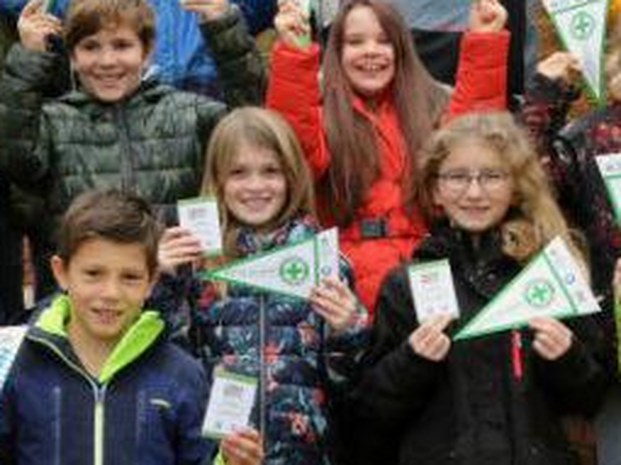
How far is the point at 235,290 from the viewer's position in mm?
4698

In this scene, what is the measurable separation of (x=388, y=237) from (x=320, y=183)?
0.27 metres

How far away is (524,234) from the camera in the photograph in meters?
4.70

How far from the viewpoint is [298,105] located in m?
5.07

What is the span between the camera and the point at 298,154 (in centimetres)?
479

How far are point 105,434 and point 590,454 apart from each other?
7.87 feet

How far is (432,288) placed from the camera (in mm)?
4322

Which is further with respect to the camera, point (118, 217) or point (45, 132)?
point (45, 132)

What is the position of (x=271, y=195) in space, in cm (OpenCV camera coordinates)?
(-11, -10, 476)

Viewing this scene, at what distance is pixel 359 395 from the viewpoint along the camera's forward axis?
15.1 feet

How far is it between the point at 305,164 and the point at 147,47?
706mm

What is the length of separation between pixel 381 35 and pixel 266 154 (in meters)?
0.67

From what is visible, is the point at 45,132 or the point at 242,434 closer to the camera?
the point at 242,434

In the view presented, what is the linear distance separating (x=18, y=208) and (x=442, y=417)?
1495 millimetres

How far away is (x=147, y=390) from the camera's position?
4185 millimetres

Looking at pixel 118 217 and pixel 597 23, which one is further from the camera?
pixel 597 23

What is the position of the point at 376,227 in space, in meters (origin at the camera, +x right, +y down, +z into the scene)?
(0.19, -0.01, 5.10)

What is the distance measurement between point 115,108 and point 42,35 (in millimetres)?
331

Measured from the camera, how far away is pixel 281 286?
4.52 meters

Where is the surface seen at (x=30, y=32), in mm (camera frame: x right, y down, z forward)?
(-843, -602, 5228)

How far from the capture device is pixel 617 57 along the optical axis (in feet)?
16.8
